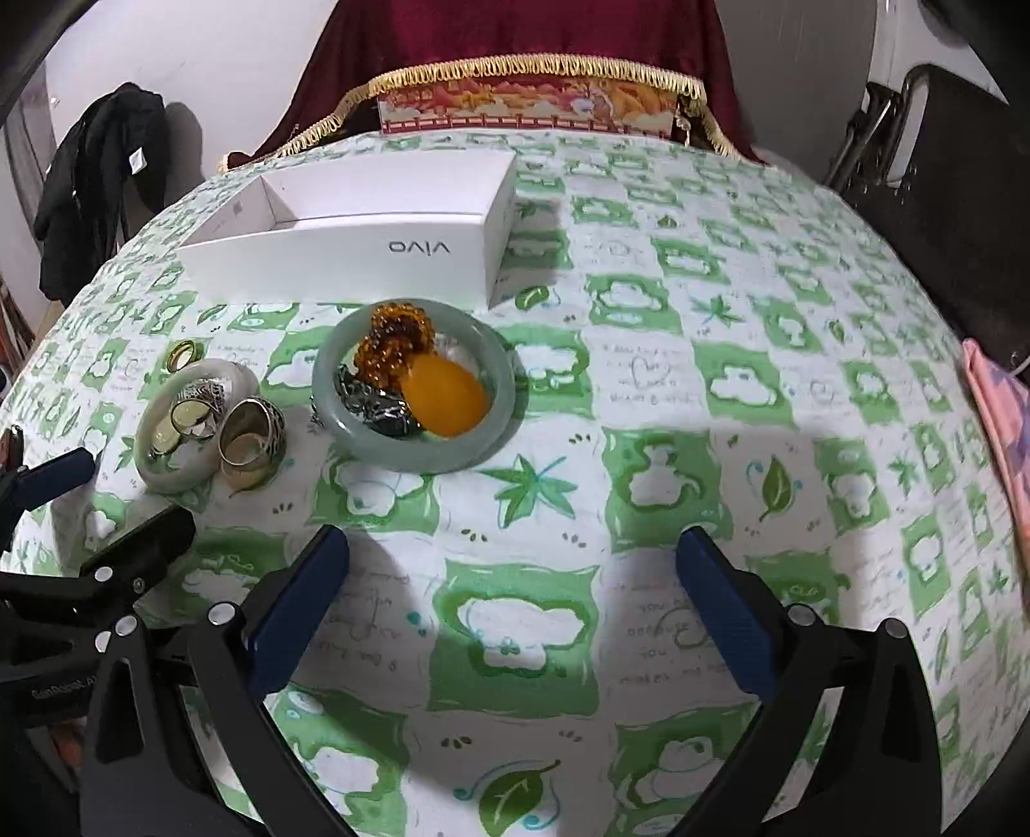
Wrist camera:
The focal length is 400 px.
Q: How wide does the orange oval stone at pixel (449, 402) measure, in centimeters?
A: 2.8 cm.
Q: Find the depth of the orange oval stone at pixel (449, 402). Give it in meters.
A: 0.125 m.
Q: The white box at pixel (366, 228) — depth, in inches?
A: 5.6 in.
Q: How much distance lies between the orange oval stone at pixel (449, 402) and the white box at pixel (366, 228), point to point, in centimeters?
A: 8.6 cm.
